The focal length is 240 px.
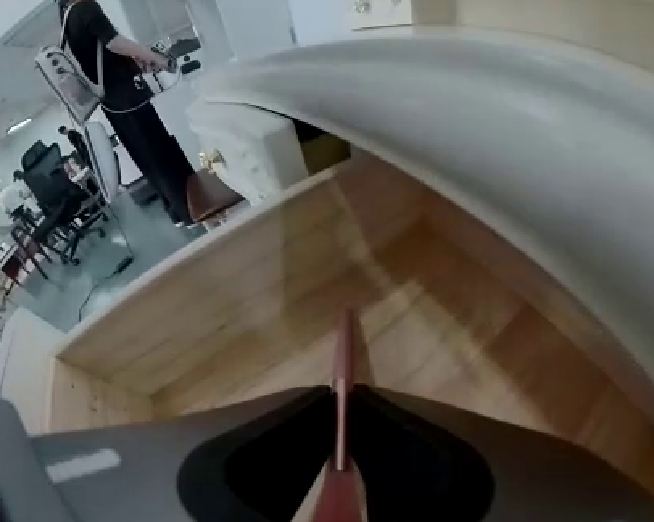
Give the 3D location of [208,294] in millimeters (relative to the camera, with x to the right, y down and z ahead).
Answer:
(-67, 18, 131)

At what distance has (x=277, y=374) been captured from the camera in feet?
0.500

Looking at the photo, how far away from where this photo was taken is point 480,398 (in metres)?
0.116

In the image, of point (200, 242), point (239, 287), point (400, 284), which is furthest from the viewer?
point (400, 284)

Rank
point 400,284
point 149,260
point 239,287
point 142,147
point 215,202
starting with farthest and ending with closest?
point 149,260 → point 142,147 → point 215,202 → point 400,284 → point 239,287

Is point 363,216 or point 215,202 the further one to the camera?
point 215,202

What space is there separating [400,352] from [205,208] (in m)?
0.780

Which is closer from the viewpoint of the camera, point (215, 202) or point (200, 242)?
point (200, 242)

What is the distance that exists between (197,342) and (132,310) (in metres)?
0.047

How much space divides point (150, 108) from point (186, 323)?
1.402 metres

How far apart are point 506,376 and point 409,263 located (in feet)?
0.346

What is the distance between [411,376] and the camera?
13.5 cm

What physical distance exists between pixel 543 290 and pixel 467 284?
58mm

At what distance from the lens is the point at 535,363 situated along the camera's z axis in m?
0.118

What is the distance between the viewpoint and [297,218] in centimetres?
13.6

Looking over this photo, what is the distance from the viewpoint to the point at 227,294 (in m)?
0.138

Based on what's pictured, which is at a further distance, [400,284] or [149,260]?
[149,260]

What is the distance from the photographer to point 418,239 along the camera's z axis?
19.4cm

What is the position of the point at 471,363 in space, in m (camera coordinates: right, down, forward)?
(0.090, 0.064, 0.130)

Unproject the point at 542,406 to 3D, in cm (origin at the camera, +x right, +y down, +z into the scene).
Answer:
(12.9, 8.7, 10.0)

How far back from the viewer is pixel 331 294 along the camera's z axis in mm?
178

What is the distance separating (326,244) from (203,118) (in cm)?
25.0

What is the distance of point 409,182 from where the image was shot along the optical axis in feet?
0.552
